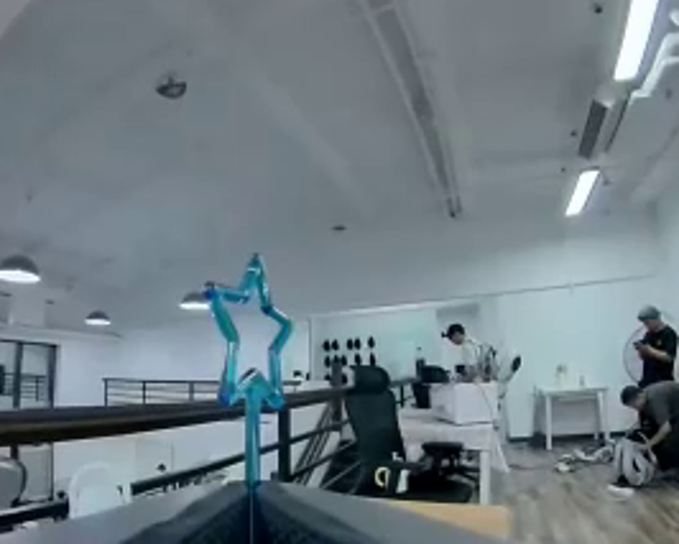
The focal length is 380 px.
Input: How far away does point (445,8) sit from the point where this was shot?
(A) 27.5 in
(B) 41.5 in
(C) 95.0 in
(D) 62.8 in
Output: C
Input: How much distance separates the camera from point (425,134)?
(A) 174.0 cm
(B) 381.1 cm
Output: B
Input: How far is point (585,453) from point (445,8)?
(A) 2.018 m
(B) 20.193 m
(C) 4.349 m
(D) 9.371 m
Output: C
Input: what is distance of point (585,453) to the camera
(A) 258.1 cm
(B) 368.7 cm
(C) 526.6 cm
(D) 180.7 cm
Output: B
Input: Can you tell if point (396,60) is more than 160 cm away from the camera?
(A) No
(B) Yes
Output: B
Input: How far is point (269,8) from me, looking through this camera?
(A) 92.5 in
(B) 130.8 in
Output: A
